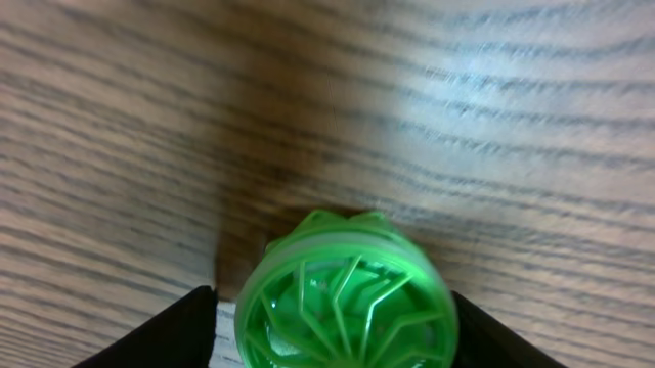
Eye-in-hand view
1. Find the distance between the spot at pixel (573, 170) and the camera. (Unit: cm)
8.7 cm
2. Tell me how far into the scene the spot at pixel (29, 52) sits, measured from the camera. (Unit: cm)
8.5 cm
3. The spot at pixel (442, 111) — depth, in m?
0.085 m
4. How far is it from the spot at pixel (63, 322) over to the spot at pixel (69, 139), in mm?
61 mm
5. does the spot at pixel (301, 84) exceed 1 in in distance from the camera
yes
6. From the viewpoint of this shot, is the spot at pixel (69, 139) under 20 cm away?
yes
